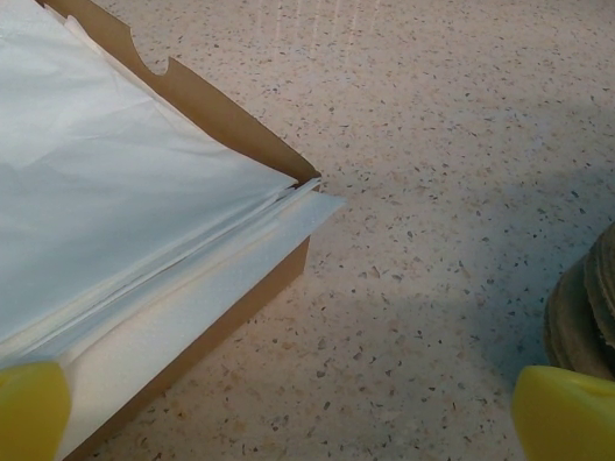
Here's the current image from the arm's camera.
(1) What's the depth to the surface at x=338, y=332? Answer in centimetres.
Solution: Close to 17.8 centimetres.
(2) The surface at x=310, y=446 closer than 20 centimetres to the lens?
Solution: yes
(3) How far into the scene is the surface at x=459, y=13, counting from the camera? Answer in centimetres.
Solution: Estimated at 36.7 centimetres.
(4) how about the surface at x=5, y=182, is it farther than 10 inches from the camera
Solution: no
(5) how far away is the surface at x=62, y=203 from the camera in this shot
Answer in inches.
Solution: About 5.5 inches from the camera.
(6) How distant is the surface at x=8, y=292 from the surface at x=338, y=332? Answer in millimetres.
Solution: It comes to 113 millimetres.
